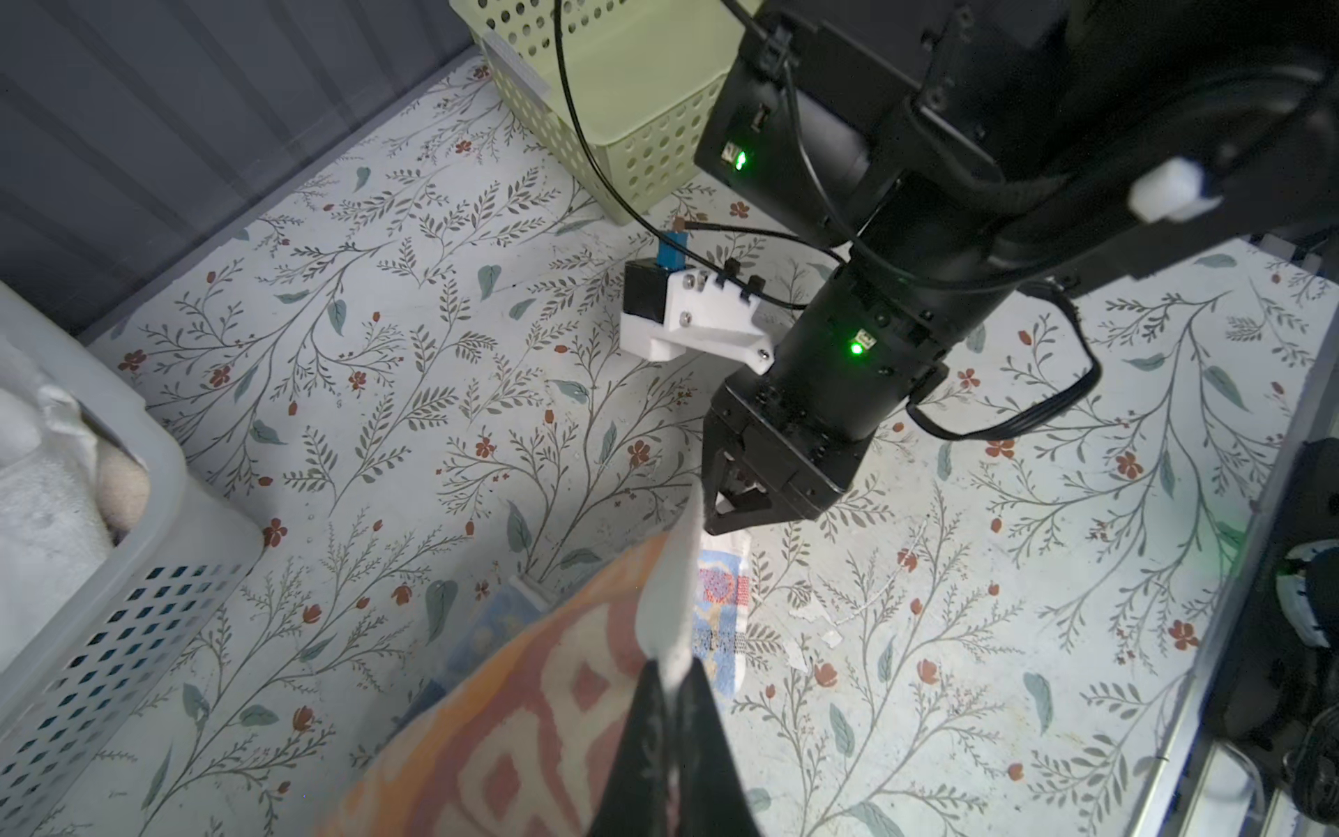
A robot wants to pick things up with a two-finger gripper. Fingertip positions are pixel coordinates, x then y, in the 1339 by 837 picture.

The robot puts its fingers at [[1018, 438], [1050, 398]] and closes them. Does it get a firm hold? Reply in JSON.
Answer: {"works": false, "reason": "finger_hits_object"}

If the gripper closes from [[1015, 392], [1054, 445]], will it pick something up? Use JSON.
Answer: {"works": true}

